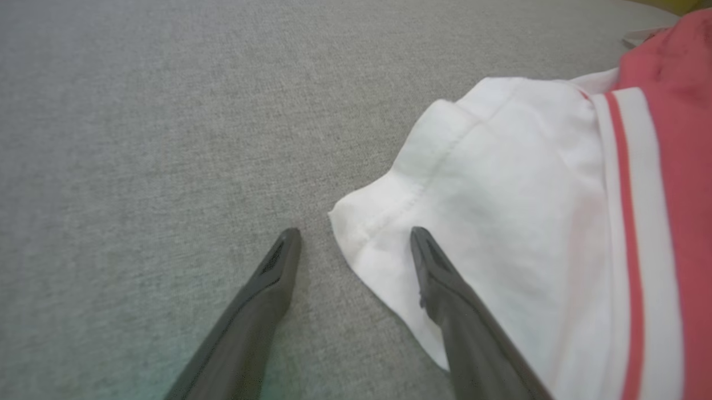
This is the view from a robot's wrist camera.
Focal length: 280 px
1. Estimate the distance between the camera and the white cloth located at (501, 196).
About 10.4 centimeters.
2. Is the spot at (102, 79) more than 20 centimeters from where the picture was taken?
Nope.
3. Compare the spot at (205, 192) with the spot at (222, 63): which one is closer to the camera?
The spot at (205, 192).
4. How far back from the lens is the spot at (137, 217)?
About 9.1 centimeters.
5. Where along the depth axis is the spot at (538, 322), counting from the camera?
About 9.2 centimeters.
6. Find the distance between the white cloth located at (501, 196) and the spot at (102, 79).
About 17.8 centimeters.
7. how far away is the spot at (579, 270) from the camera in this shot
About 10.0 centimeters.
